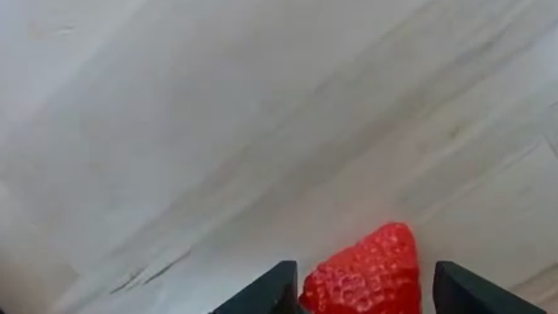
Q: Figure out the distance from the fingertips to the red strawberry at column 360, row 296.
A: 0.015 meters.
